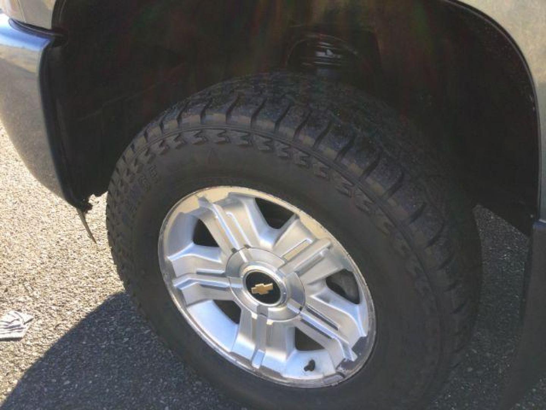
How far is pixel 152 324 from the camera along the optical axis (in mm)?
2018

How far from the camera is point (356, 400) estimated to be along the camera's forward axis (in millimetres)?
1701

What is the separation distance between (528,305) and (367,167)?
1.62 feet

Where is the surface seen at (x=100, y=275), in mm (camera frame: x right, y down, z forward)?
(-763, 309, 2586)

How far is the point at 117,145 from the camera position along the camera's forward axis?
6.88 ft

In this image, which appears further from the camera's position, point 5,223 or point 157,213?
point 5,223

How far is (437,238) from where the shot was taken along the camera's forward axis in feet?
4.62

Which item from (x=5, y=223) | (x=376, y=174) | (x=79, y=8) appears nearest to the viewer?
(x=376, y=174)

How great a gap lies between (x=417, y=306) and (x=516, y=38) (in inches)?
26.0

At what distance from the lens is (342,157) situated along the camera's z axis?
1400 mm

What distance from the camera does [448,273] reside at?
1.42 metres

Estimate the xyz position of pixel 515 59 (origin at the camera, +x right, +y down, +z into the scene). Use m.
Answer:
(0.54, -0.33, 1.31)

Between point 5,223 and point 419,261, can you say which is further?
point 5,223

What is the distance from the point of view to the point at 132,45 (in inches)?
74.7

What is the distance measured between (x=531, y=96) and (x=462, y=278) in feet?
1.51

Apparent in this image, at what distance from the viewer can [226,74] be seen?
2072 mm

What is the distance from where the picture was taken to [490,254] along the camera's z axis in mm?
2566

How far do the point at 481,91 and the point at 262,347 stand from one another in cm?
102

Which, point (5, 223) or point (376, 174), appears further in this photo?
point (5, 223)

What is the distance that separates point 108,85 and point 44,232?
1274mm

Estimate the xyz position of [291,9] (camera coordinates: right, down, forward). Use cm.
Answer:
(5, -59, 176)

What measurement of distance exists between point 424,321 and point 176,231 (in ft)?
2.54

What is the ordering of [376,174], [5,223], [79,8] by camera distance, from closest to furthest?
[376,174]
[79,8]
[5,223]
